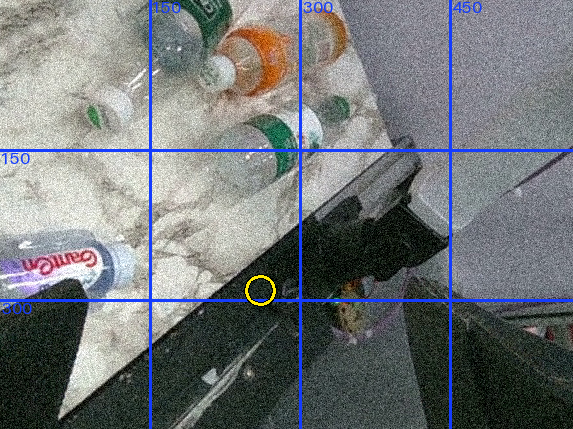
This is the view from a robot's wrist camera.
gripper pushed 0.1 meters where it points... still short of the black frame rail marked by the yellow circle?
Yes
